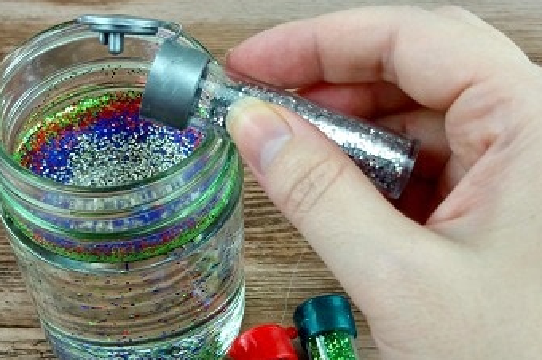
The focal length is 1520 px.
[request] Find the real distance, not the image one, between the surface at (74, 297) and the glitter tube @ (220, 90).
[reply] ~8.4 cm
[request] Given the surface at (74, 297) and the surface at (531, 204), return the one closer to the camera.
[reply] the surface at (531, 204)
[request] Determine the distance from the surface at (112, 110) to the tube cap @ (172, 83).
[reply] ~5.3 cm
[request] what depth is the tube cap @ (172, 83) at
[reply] ~40.6 cm
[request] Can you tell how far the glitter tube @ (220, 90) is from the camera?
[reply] ~41.3 cm
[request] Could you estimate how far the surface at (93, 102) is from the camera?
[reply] ~45.8 cm
